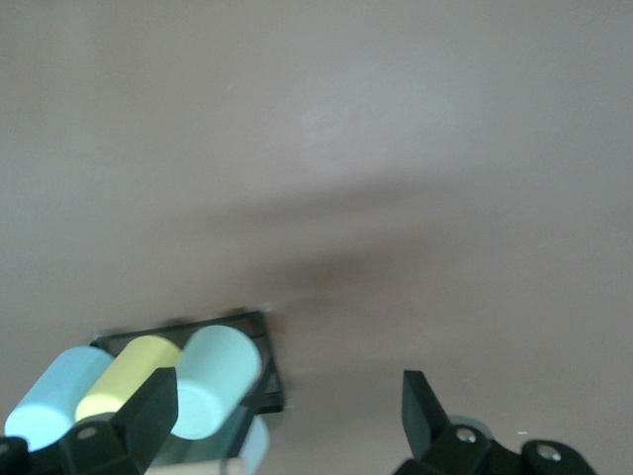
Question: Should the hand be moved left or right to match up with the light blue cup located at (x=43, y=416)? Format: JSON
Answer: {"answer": "left"}

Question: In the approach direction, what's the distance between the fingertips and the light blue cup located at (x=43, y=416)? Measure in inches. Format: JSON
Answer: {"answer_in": 6.0}

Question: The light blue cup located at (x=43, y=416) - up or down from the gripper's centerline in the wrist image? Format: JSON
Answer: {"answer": "down"}

